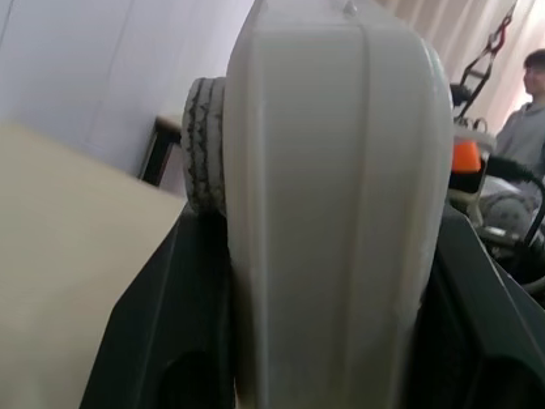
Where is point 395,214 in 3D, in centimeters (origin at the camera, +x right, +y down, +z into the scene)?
(1.4, 0.1, 6.1)

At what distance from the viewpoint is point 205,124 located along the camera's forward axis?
0.072 meters

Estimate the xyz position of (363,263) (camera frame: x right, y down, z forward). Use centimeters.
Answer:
(1.1, 0.7, 6.3)

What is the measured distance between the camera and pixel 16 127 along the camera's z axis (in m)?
0.856

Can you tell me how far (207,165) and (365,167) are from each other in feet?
0.076

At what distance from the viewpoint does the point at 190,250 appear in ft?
0.223

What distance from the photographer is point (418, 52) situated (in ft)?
0.208

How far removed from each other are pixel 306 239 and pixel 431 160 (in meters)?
0.017

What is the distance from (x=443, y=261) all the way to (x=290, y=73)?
0.031 metres

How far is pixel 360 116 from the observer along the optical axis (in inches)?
2.35

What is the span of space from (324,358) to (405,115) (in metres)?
0.033

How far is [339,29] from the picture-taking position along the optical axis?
61 millimetres

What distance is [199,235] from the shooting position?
0.071 metres

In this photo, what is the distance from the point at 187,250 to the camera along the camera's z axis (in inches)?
2.69

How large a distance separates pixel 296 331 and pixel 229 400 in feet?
0.040

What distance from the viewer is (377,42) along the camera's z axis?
0.061m

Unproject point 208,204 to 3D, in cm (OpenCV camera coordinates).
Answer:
(-0.9, 0.0, 7.3)
